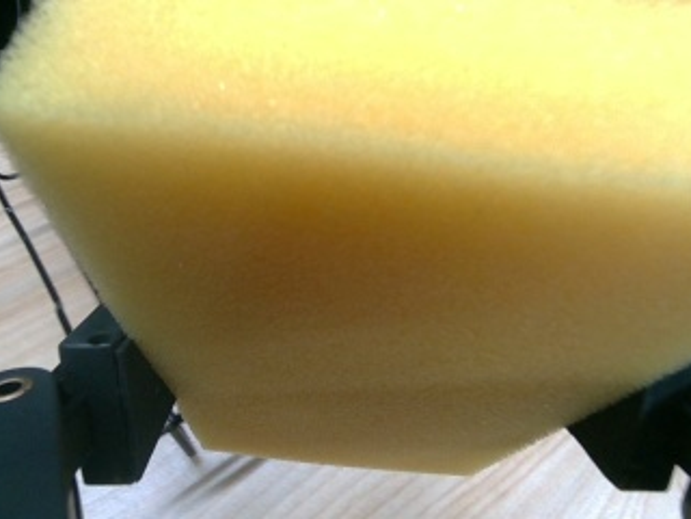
* **the point at (68, 316) vs the point at (126, 394) closest:** the point at (126, 394)
* **the point at (545, 466) vs the point at (80, 280) closest:** the point at (545, 466)
* **the point at (286, 483) vs the point at (7, 411) closest:** the point at (7, 411)
* **Euclidean distance the point at (126, 394) to the point at (286, 483):** 15.9 centimeters
* **the point at (167, 448) depth value:** 20.8 centimeters
* **the point at (7, 411) → the point at (80, 280) length:** 23.1 centimeters
